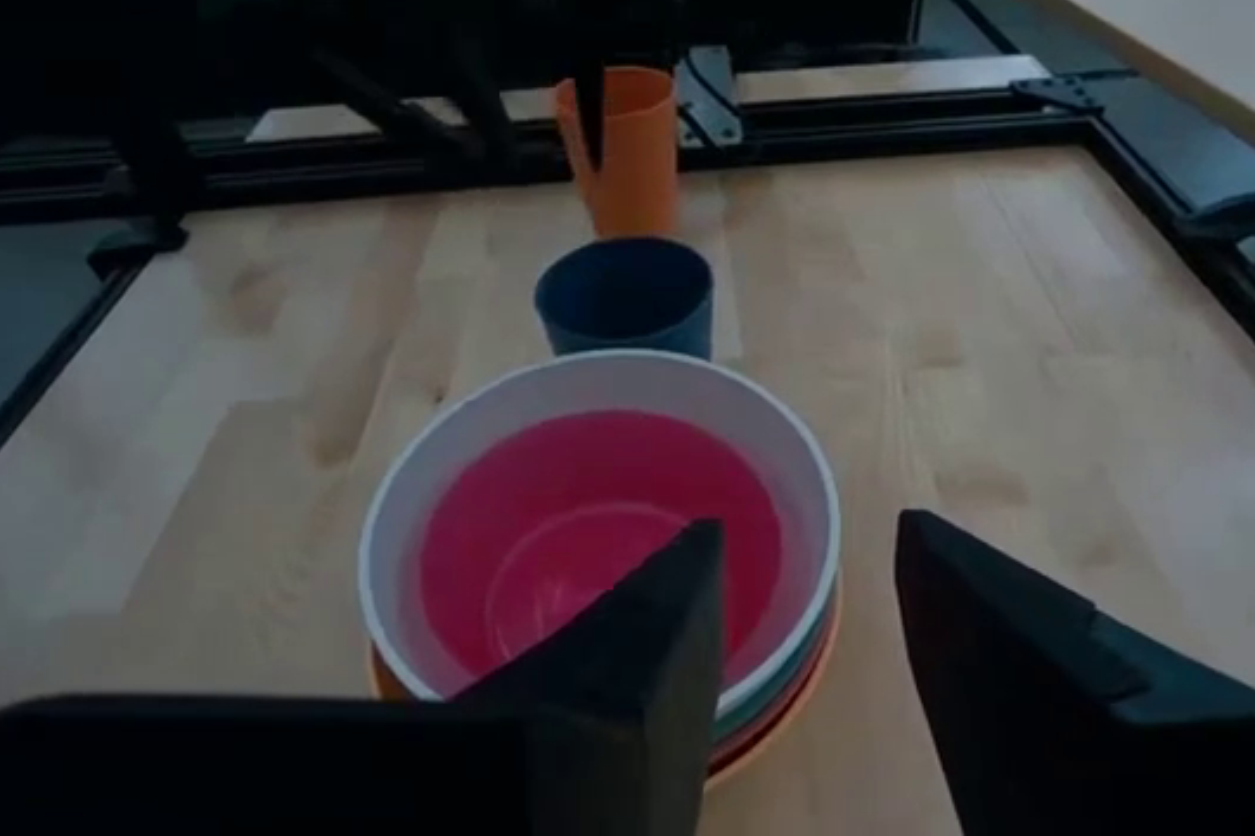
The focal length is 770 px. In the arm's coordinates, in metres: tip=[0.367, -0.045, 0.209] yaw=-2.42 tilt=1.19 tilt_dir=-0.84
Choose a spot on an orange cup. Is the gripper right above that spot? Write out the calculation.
Orange cup: pixel (628, 193)
Spot straight below the gripper: below the picture
Gap right in the picture ≈ -0.086 m
Gap up in the picture ≈ 0.403 m
Picture right, in the arm's axes = (cos(yaw), sin(yaw)) = (cos(-2.42), sin(-2.42)) = (-0.751, -0.661)
Picture up, in the arm's axes = (-sin(yaw), cos(yaw)) = (0.661, -0.751)
Move = gap right × picture right + gap up × picture up = -0.086 × (-0.751, -0.661) + 0.403 × (0.661, -0.751) = (0.331, -0.246) m
New position = tip + move = (0.367, -0.045) + (0.331, -0.246) = (0.698, -0.291) m
Length of the move = √(0.331² + (-0.246)²) = 0.412 m
Lined up (within 0.02 m)? 0.412 ≥ 0.02, so no
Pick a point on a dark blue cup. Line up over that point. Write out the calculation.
Dark blue cup: pixel (623, 292)
Spot straight below the gripper: below the picture
Gap right in the picture ≈ -0.067 m
Gap up in the picture ≈ 0.246 m
Picture right, in the arm's axes = (cos(yaw), sin(yaw)) = (cos(-2.42), sin(-2.42)) = (-0.751, -0.661)
Picture up, in the arm's axes = (-sin(yaw), cos(yaw)) = (0.661, -0.751)
Move = gap right × picture right + gap up × picture up = -0.067 × (-0.751, -0.661) + 0.246 × (0.661, -0.751) = (0.213, -0.140) m
New position = tip + move = (0.367, -0.045) + (0.213, -0.140) = (0.580, -0.185) m
Length of the move = √(0.213² + (-0.140)²) = 0.255 m
Already lined up (within 0.02 m)? 0.255 ≥ 0.02, so no
